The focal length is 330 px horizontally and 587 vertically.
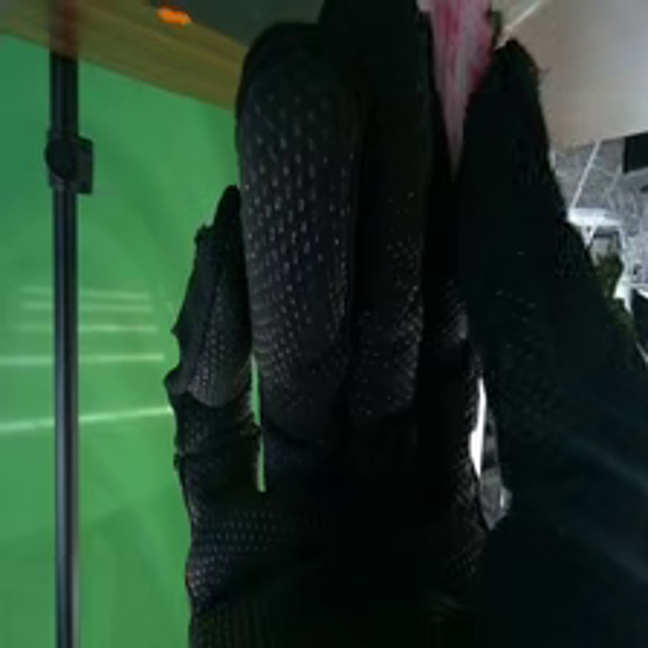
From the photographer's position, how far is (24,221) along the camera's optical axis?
921 millimetres

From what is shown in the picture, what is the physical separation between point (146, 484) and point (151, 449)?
73 millimetres

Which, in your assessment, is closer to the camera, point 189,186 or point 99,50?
point 99,50

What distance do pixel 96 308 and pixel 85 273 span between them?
0.220 feet

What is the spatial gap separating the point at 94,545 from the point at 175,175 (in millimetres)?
746

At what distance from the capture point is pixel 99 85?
972mm

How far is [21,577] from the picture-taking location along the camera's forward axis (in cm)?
99.0

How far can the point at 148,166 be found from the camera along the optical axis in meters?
1.048

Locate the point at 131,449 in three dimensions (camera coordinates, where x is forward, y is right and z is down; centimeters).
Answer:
(111.5, -67.2, 24.7)

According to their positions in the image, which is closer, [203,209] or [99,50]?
[99,50]

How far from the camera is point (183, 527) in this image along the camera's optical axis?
1.244 m

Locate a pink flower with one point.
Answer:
(458, 59)

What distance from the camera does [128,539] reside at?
1137 millimetres

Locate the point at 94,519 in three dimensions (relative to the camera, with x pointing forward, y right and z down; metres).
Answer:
(1.076, -0.775, 0.369)

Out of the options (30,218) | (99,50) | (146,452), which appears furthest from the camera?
(146,452)

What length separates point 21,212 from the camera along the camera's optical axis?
917mm

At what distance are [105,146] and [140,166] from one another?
9.6 centimetres

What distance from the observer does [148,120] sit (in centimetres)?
103.5
